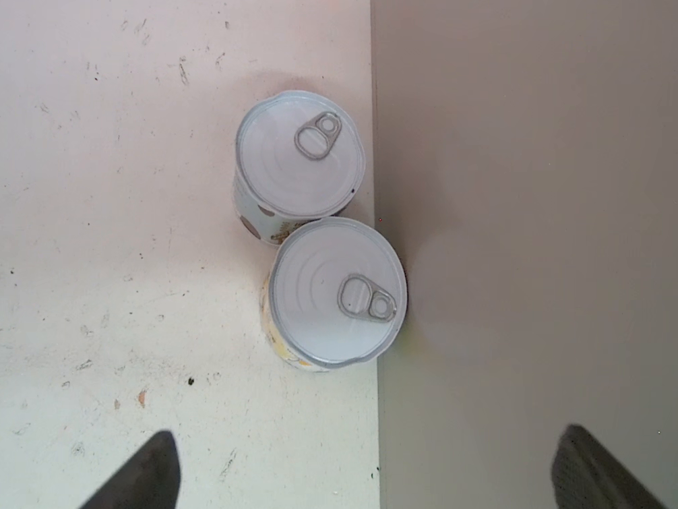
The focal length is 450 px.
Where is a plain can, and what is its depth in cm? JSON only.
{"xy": [299, 150], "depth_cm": 25.8}
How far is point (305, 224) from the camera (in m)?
0.256
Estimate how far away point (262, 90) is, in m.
0.333
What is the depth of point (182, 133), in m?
0.305
